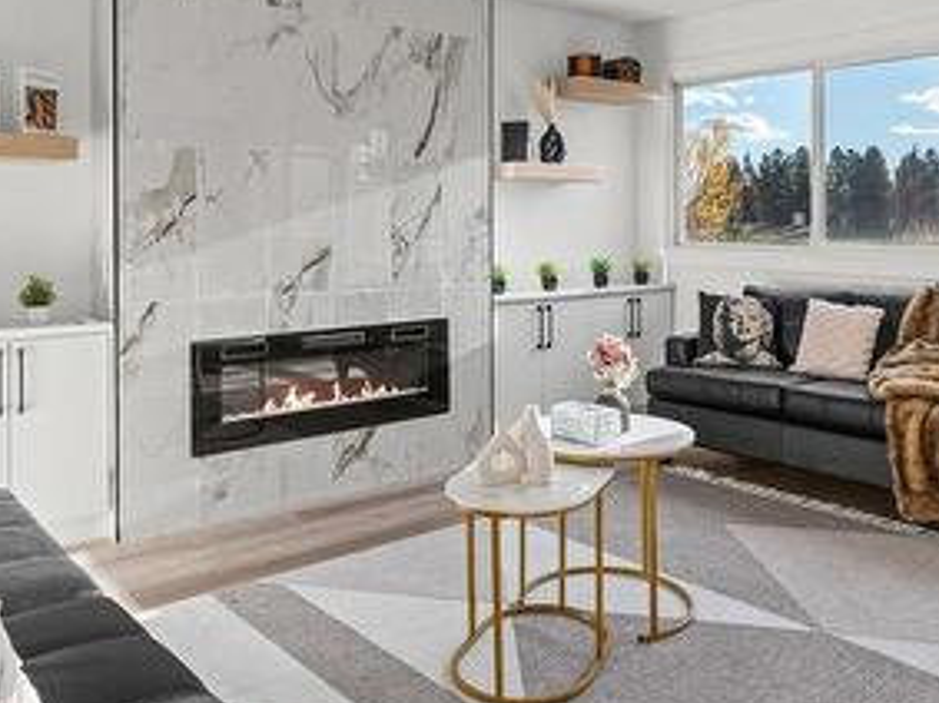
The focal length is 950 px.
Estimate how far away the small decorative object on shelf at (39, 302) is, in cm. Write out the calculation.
Edge pixels: (37, 274), (37, 323)
True size ~ 19.2 cm
Size in pixels = 323 - 274 = 49 px
Distance = focal length * true size / size in pixels = 950 * 19.2 / 49 = 372.2 cm
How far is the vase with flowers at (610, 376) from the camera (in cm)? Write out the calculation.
Edge pixels: (607, 333), (621, 432)
True size ~ 33.9 cm
Size in pixels = sqrt((621 - 607)**2 + (432 - 333)**2) = 100 px
Distance = focal length * true size / size in pixels = 950 * 33.9 / 100 = 322.1 cm
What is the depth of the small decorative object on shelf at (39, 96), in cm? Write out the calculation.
Edge pixels: (39, 69), (39, 133)
True size ~ 25.3 cm
Size in pixels = 133 - 69 = 64 px
Distance = focal length * true size / size in pixels = 950 * 25.3 / 64 = 375.5 cm
